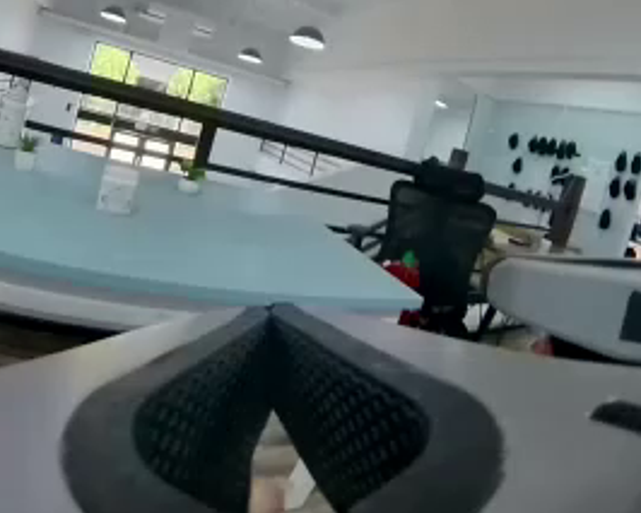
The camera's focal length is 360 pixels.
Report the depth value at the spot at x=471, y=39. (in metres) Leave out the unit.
3.65

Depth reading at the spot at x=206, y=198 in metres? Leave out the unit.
1.04

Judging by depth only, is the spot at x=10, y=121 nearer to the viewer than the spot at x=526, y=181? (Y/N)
Y

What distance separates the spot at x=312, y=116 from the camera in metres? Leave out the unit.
6.50

